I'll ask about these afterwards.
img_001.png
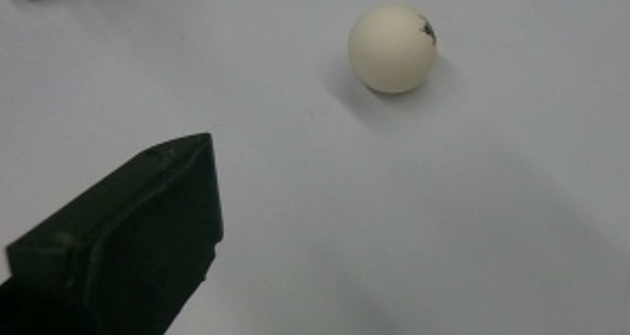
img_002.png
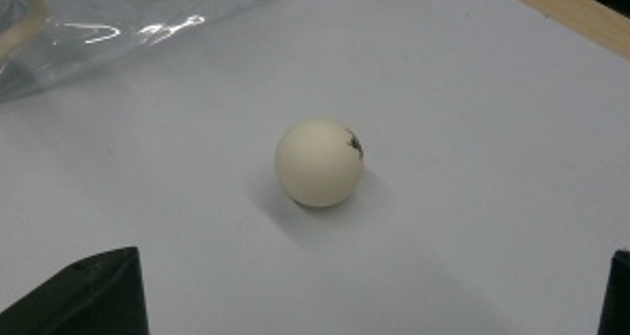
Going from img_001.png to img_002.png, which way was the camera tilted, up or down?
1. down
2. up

2.

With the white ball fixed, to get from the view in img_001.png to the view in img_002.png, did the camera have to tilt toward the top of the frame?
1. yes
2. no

1.

